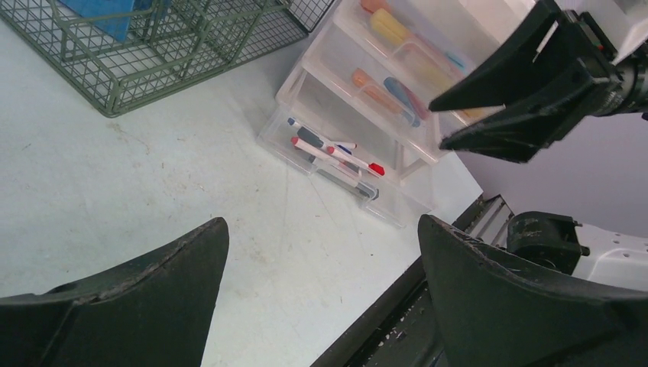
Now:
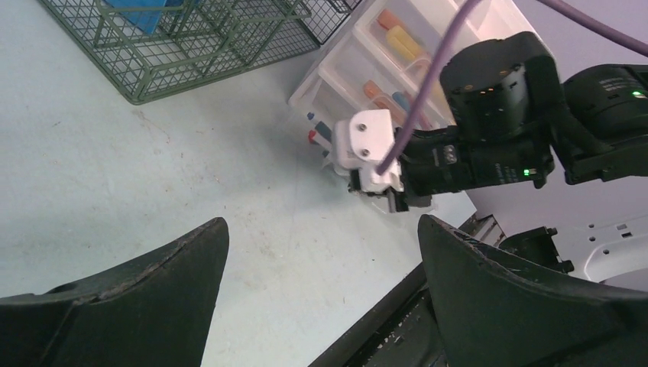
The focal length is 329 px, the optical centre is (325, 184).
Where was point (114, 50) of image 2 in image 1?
[81, 62]
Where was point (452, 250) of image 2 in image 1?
on the gripper
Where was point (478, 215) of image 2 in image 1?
[485, 196]
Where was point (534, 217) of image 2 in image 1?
[543, 197]
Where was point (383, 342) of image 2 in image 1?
[384, 339]
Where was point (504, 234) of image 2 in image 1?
[513, 213]
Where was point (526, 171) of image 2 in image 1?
moved
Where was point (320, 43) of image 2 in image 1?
[308, 31]
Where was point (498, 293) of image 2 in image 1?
on the gripper
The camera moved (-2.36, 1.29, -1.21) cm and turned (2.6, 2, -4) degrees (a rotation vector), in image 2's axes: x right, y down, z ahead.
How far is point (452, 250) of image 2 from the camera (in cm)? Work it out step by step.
Match in image 1: it moves with the camera, so can't triangulate
Depth by eye ≈ 10.8 cm
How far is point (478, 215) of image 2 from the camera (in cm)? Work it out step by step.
Match in image 1: (485, 196)
Lens distortion: small
Corrected for the turn = (485, 196) rotated by (-2.6, -2, 4) degrees = (470, 221)
Disparity in x = 470 − 478 = -8 px, too small to triangulate
Depth by eye ≈ 76.3 cm
